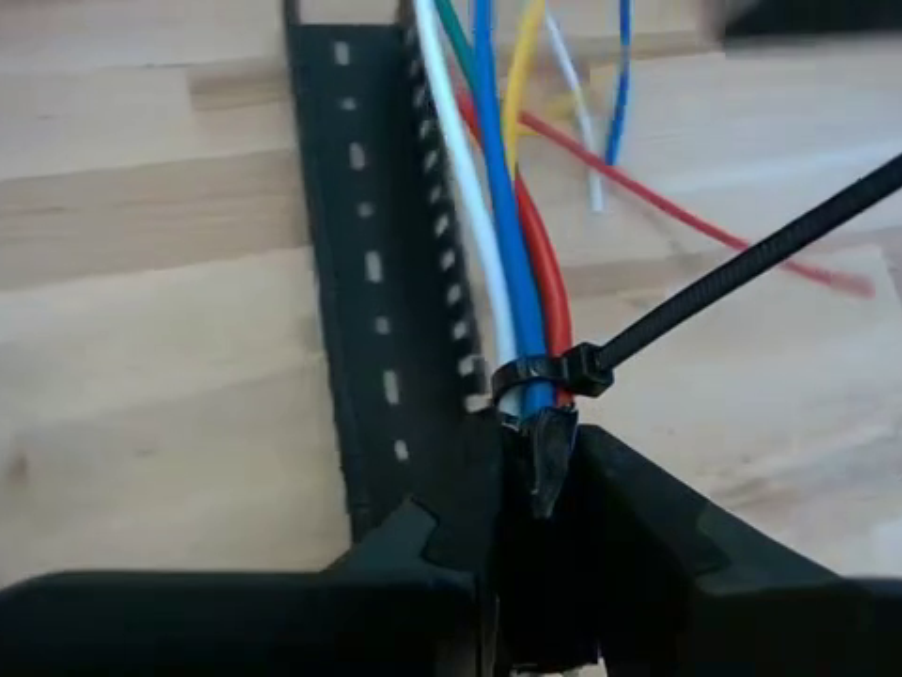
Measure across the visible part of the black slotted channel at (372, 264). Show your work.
Actual size ~ 5.9 cm
Endpoints: (315, 272), (462, 252)
Size in pixels = sqrt((462 - 315)**2 + (272 - 252)**2) = 148 px
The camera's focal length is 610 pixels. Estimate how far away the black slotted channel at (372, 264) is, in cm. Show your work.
Distance from the camera = focal length * actual size / size in pixels = 610 * 5.9 / 148 = 24.3 cm
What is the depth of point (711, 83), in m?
0.311
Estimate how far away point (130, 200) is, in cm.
22.1
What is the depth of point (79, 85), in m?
0.223
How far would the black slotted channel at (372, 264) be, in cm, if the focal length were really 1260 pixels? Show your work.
Distance from the camera = focal length * actual size / size in pixels = 1260 * 5.9 / 148 = 50.2 cm
